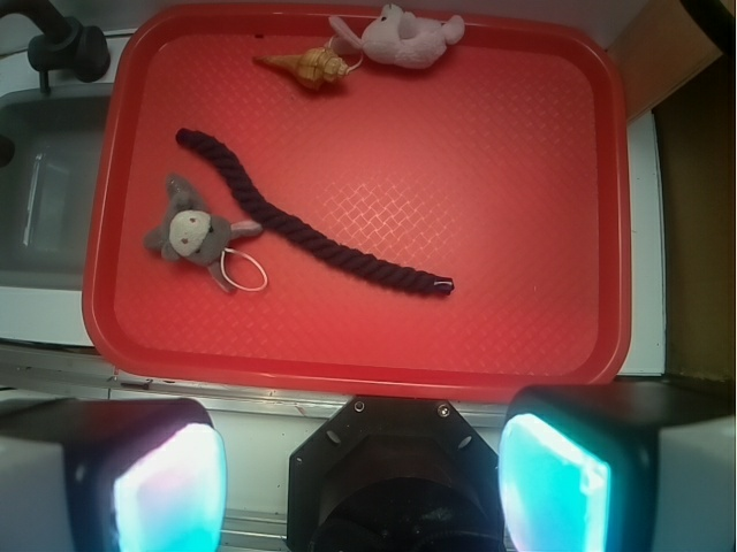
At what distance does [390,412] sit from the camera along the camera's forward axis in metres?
0.28

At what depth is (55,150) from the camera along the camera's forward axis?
0.32 meters

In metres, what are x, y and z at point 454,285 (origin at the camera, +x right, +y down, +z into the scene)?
(0.079, 0.003, 0.287)

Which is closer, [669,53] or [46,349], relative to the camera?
[669,53]

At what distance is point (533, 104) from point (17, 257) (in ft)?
1.50

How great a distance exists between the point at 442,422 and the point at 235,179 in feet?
0.78

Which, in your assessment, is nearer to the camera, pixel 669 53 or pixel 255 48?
pixel 669 53

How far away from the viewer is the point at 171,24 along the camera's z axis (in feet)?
1.00

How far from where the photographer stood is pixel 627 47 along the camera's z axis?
27.7 cm

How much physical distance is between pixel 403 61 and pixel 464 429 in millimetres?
280

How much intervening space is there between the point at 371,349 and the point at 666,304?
0.795 ft

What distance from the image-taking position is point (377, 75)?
0.995 ft

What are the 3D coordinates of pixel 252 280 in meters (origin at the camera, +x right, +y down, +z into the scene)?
(-0.075, -0.001, 0.292)

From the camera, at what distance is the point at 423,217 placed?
29.2 cm

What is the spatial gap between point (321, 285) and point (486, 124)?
183 mm

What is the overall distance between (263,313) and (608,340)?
262 millimetres

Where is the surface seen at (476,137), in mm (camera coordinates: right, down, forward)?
(100, -114, 296)

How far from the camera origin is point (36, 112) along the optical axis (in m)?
0.32

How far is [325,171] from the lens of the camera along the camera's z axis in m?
0.30

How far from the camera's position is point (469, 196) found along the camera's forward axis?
0.29 m
